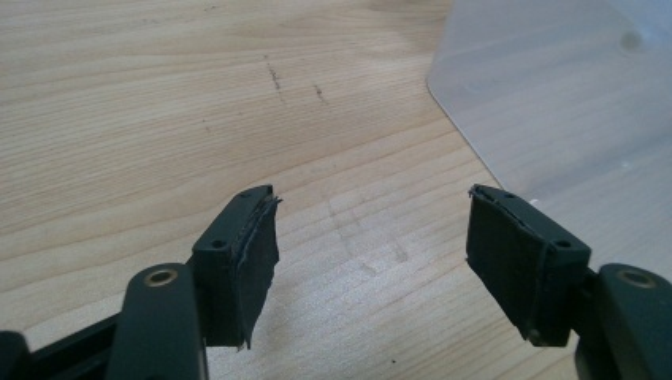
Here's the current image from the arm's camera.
[request] How far back from the lens is the surface at 339,94 (centimetres)? Number only.
[reply] 19.5
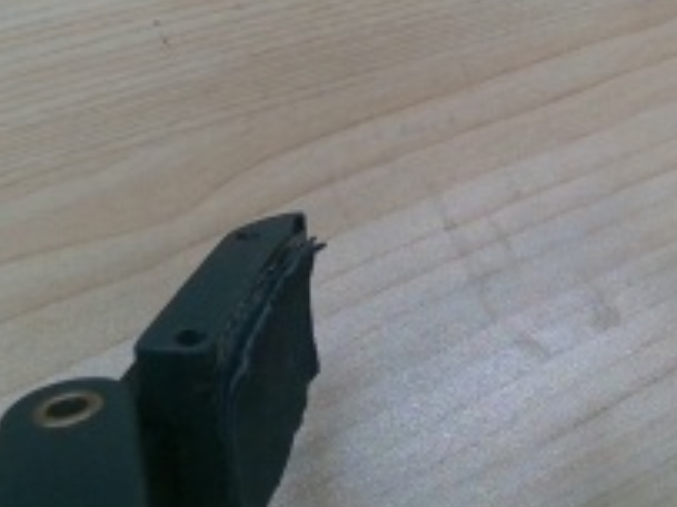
[request] How far back from the lens is the surface at 41,48 (centimetres)? Number only.
[reply] 17.1
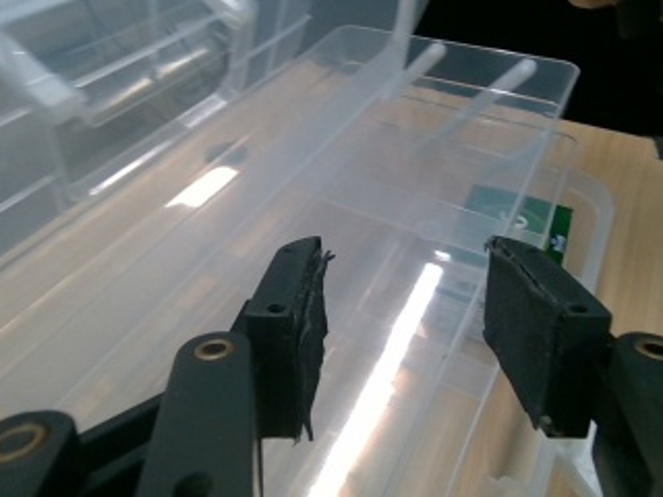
[request] How far back from the lens is the surface at 75,460 (centimetres)? Number only.
[reply] 5.8
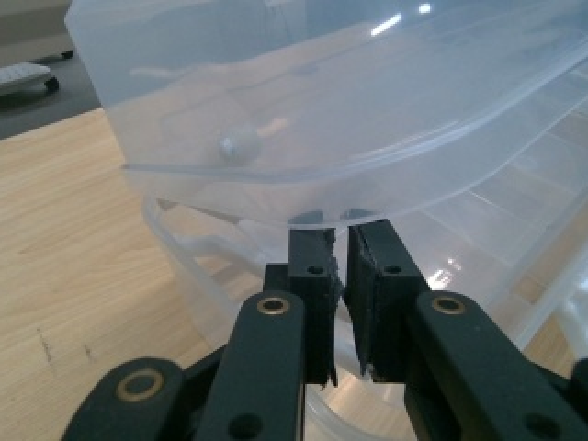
[request] How far back from the lens is the surface at 35,278 (centimetres)? Number only.
[reply] 29.7
